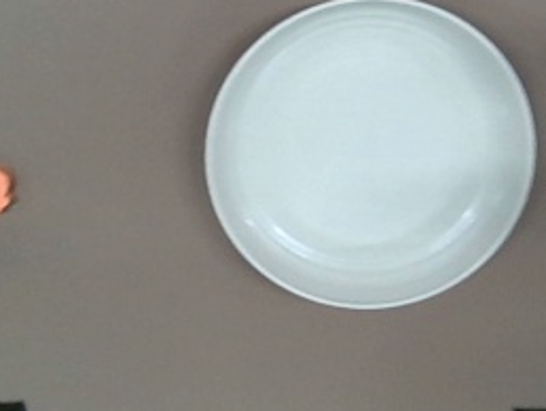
additional distance the spot at pixel (x=174, y=401) beyond the spot at pixel (x=83, y=96) ... 77 mm
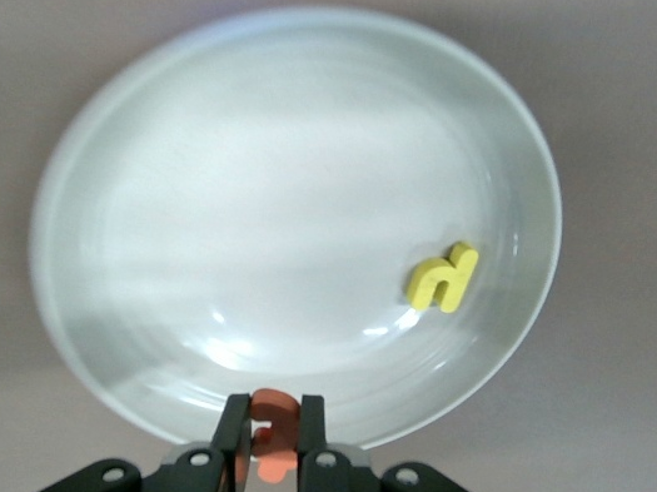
additional distance the spot at pixel (x=5, y=471) beyond the spot at pixel (x=53, y=230) ... 80 mm
